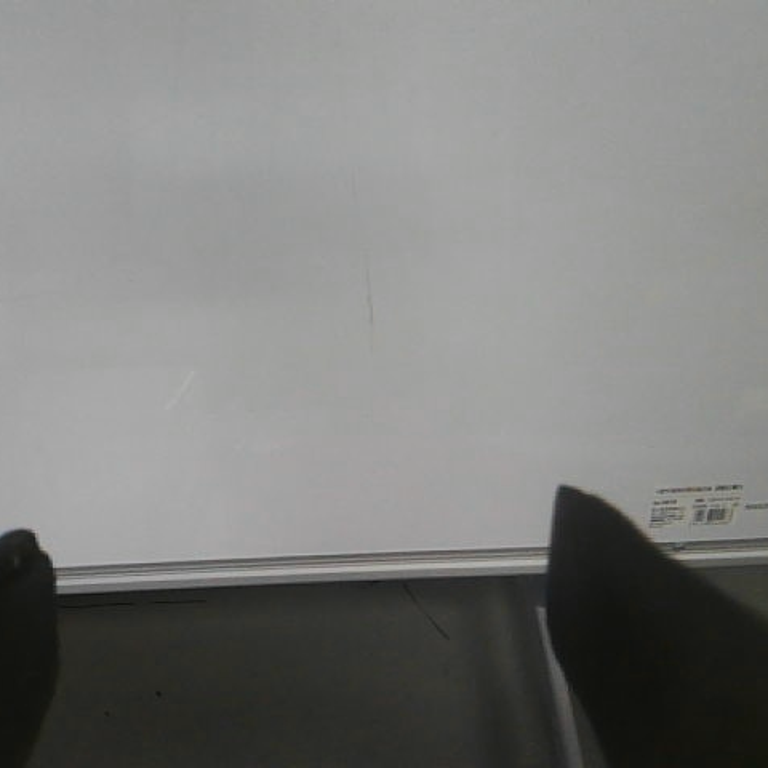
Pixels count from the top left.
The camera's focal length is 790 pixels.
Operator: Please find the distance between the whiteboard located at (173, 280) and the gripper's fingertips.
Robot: Approx. 9.9 inches
